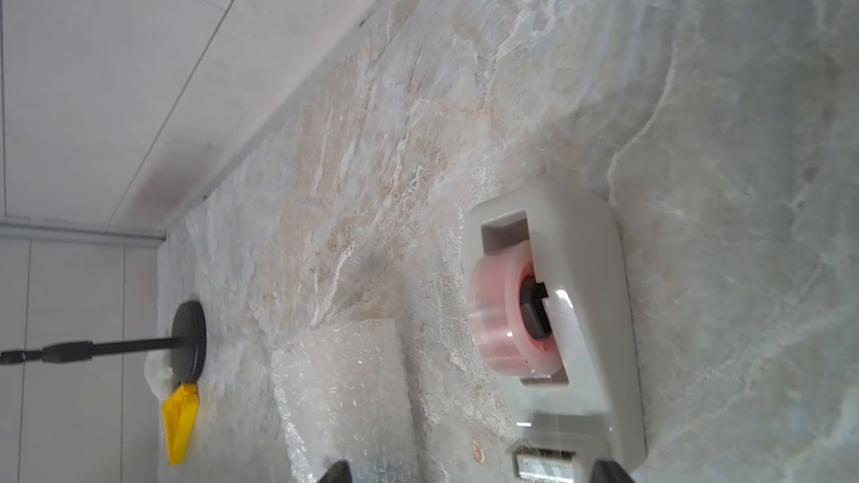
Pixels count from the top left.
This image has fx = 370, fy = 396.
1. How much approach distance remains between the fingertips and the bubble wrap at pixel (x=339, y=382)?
10.8 centimeters more.
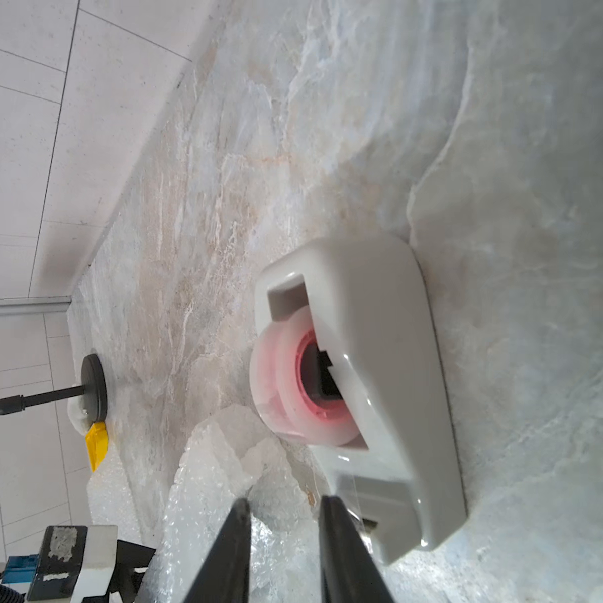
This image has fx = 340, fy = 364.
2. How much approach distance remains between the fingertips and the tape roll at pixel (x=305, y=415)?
3.1 centimeters more.
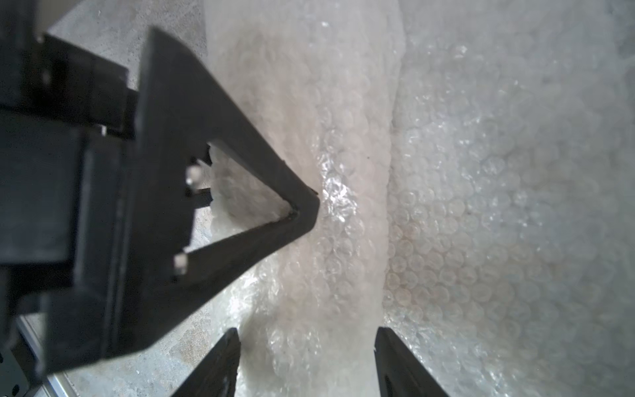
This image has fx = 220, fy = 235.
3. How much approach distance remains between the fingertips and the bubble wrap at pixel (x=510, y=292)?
3.4 centimeters more.
